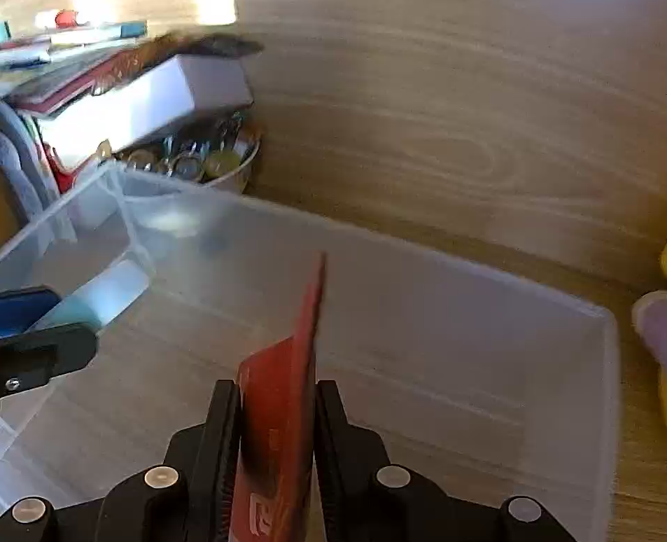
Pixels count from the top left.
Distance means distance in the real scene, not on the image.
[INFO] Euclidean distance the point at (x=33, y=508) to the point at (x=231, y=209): 15 cm
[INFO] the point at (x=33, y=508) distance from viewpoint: 5 cm
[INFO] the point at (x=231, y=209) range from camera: 19 cm
